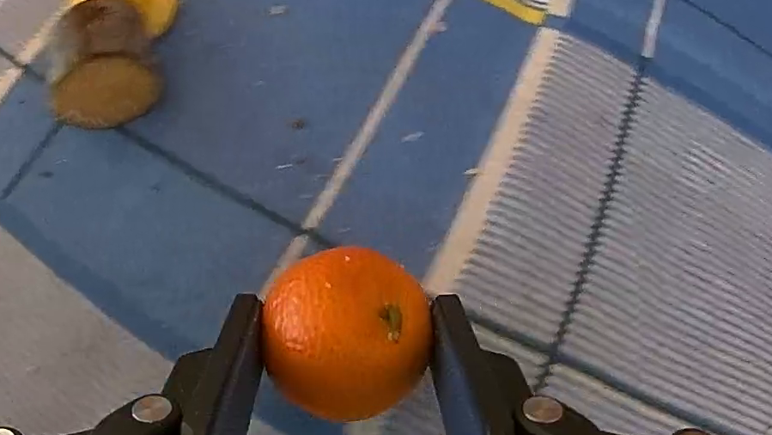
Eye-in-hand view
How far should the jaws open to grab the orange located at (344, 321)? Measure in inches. approximately 1.4 in
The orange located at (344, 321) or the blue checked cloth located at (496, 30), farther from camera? the blue checked cloth
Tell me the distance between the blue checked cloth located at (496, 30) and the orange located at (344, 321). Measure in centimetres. approximately 12.2 cm
